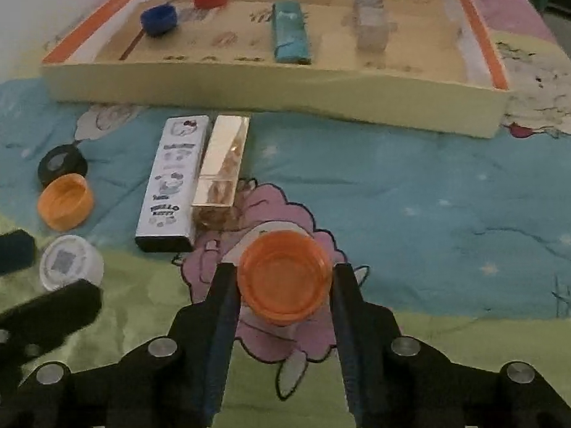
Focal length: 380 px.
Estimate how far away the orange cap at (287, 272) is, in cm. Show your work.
Real span ≈ 3.0 cm
Endpoints: (251, 308), (317, 243)
Span in the image = √((317 - 251)² + (308 - 243)²) = 93 px
Depth = focal length × real span / span in the image = 380 × 3.0 / 93 = 12.3 cm
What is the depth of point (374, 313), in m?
0.09
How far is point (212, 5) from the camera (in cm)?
30.0
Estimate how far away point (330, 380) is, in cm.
12.0
